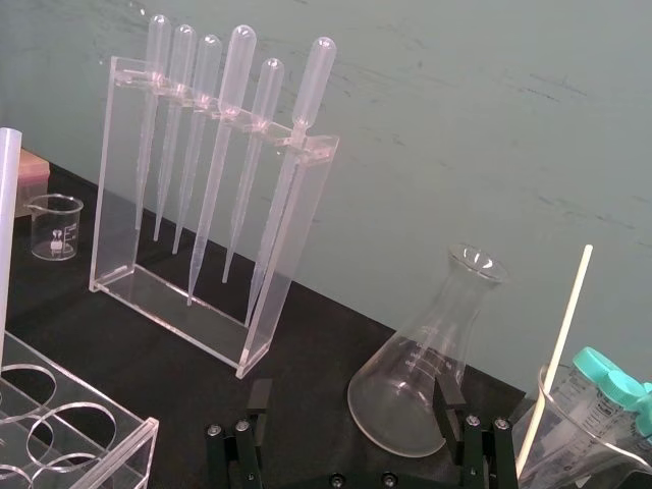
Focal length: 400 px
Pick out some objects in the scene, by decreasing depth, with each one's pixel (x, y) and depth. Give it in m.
clear acrylic pipette rack: [115, 272], 0.349 m
small glass beaker: [55, 217], 0.336 m
glass Erlenmeyer flask: [389, 397], 0.290 m
plastic transfer pipette: [159, 37], 0.261 m
plastic transfer pipette: [184, 41], 0.252 m
plastic transfer pipette: [210, 47], 0.242 m
centrifuge tube with teal cap: [578, 385], 0.240 m
plastic transfer pipette: [270, 82], 0.234 m
plastic transfer pipette: [242, 39], 0.228 m
centrifuge tube with teal cap: [557, 453], 0.226 m
plastic transfer pipette: [323, 51], 0.225 m
small glass beaker: [563, 451], 0.223 m
centrifuge tube with teal cap: [585, 453], 0.216 m
white plastic tube: [10, 140], 0.147 m

